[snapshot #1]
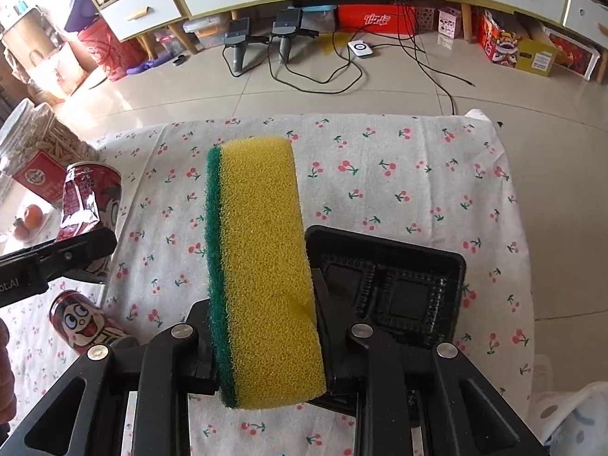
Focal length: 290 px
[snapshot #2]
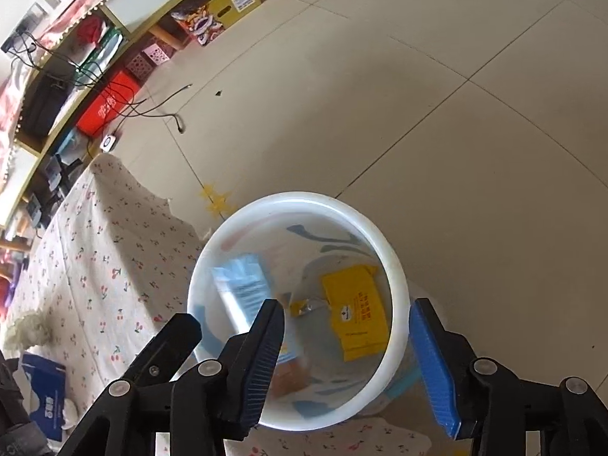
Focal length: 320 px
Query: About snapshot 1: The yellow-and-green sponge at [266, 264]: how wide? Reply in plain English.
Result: The span of the yellow-and-green sponge at [266, 264] from edge to edge is 1.2 in.
